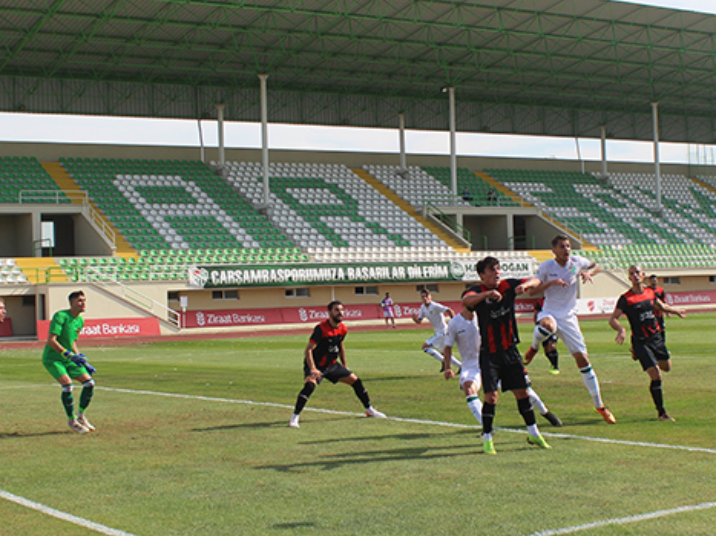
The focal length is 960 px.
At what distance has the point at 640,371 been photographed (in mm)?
17357

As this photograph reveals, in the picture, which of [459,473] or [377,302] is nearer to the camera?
[459,473]

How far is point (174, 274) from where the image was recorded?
40.6m

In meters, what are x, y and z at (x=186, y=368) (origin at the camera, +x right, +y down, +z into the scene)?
(-3.97, 2.32, 22.51)

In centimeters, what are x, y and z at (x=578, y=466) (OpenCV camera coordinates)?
(199, 179, 864)

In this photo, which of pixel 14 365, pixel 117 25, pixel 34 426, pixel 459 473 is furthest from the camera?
pixel 117 25

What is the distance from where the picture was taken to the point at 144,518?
7.28 m

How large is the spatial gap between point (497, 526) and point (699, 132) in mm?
62967

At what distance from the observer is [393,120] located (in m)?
55.7

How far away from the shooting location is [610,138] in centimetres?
6233

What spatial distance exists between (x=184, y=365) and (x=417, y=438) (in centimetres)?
1374

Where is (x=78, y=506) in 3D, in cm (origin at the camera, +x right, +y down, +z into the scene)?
(-224, 192, 785)

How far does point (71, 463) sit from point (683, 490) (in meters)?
6.04

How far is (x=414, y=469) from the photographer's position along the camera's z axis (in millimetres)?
8859

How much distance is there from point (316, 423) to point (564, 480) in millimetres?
4878

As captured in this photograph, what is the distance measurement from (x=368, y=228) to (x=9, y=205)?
55.3 feet

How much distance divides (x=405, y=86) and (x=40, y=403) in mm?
38486

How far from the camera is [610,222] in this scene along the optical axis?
54.9 metres

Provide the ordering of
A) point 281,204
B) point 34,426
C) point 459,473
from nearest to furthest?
point 459,473 → point 34,426 → point 281,204

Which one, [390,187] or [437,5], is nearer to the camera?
[437,5]

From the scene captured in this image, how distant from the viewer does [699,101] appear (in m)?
58.5

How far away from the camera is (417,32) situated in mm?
43250
